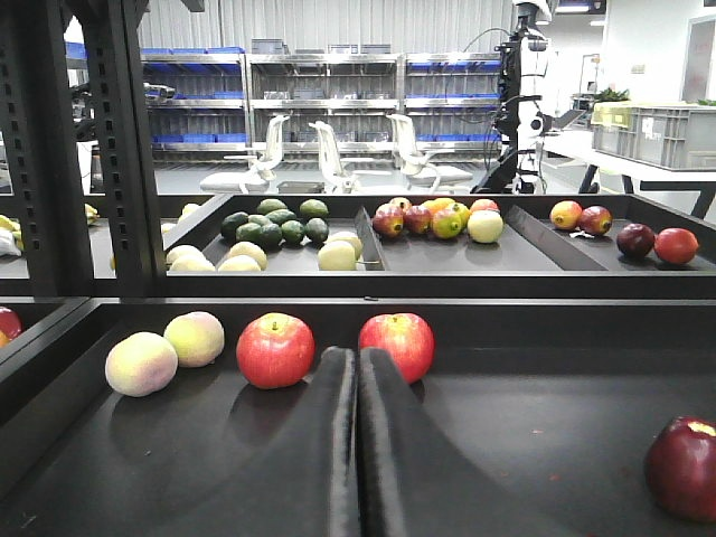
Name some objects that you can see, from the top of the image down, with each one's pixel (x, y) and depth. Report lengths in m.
1. red apple: [417, 218], 1.389 m
2. dark red apple: [596, 220], 1.358 m
3. dark red apple: [387, 220], 1.353 m
4. pale yellow fruit: [351, 237], 1.135 m
5. dark red apple: [636, 239], 1.186 m
6. red apple: [675, 246], 1.136 m
7. pale yellow fruit: [250, 248], 1.069 m
8. pale yellow fruit: [179, 251], 1.036 m
9. pale yellow fruit: [336, 255], 1.040 m
10. pale yellow fruit: [189, 262], 0.968 m
11. pale yellow fruit: [239, 263], 0.976 m
12. red apple: [408, 338], 0.685 m
13. pale yellow fruit: [197, 338], 0.739 m
14. red apple: [276, 350], 0.672 m
15. pale yellow fruit: [142, 364], 0.661 m
16. red apple: [680, 462], 0.468 m

